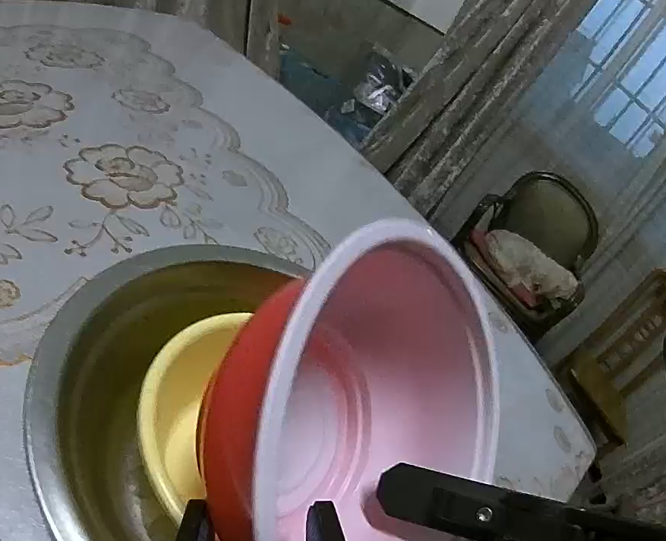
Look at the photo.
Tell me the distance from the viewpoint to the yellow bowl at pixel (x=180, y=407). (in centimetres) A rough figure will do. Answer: 15 cm.
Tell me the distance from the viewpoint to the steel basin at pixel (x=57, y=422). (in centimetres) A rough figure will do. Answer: 10 cm.
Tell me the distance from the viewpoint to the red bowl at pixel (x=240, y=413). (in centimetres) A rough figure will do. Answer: 9 cm.
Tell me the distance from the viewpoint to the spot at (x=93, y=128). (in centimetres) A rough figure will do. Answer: 33 cm.
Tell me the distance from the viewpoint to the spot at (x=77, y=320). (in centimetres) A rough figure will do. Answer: 13 cm.
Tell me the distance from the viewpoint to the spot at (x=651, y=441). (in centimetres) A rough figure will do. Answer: 194 cm.
